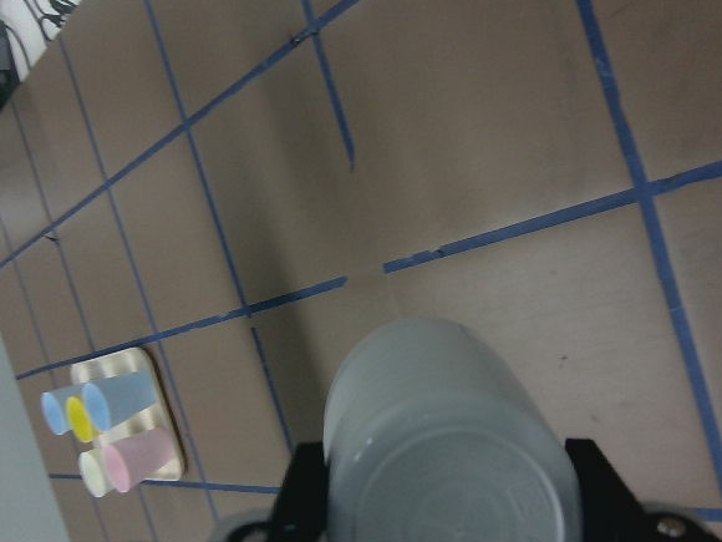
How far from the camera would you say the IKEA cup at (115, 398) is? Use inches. approx. 33 in
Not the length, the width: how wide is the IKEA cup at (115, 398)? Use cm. approx. 6 cm
